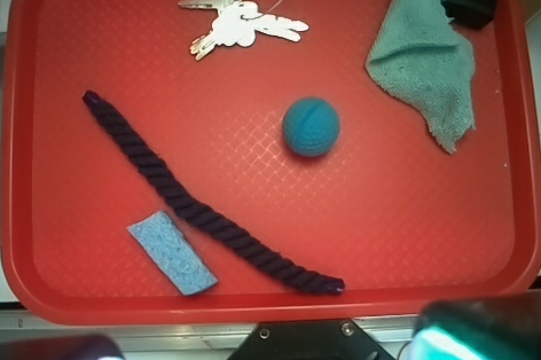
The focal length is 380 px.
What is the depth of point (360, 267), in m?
0.283
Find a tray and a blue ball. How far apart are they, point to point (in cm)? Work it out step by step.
Tray: at (46, 276), depth: about 27.7 cm
Blue ball: at (311, 126), depth: about 25.2 cm
Offset in the image plane: about 22.2 cm
Depth offset = 27.7 - 25.2 = 2.5 cm
Total distance = sqrt(offset in the image plane^2 + depth offset^2) = sqrt(22.2^2 + 2.5^2) = 22.3 cm
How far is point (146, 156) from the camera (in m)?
0.280
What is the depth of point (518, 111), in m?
0.283
